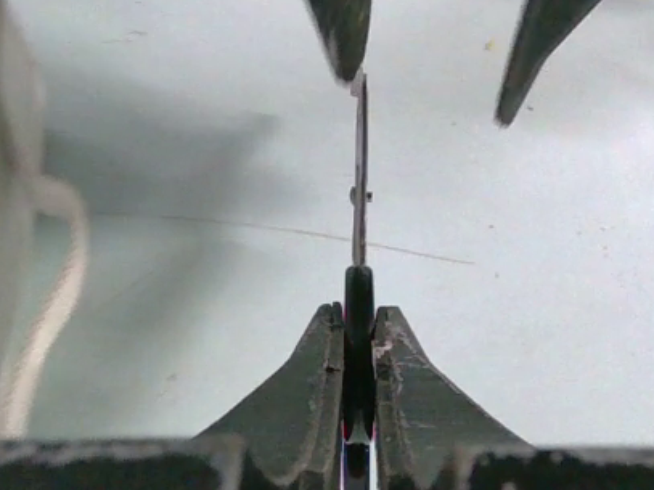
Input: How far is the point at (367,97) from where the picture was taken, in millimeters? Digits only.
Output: 266
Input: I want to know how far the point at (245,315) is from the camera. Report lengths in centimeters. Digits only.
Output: 23.6
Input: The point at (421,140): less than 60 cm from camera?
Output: Yes.
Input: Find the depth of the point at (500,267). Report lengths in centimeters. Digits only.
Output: 25.3
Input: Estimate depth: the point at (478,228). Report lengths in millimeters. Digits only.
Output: 257
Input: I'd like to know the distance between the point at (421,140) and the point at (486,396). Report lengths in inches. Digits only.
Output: 3.9
